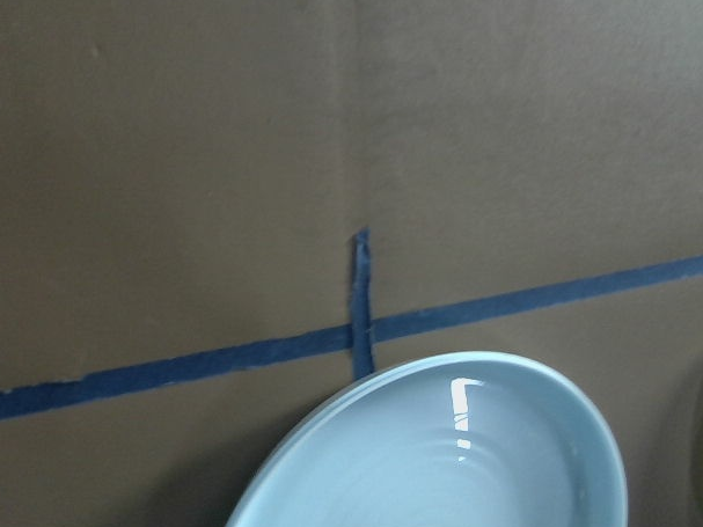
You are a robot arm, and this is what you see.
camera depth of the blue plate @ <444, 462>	0.230 m.
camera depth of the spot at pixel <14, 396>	0.174 m.
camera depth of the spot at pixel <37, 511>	0.181 m.
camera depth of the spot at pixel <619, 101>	0.240 m.
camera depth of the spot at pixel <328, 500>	0.214 m.
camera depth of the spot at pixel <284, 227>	0.195 m.
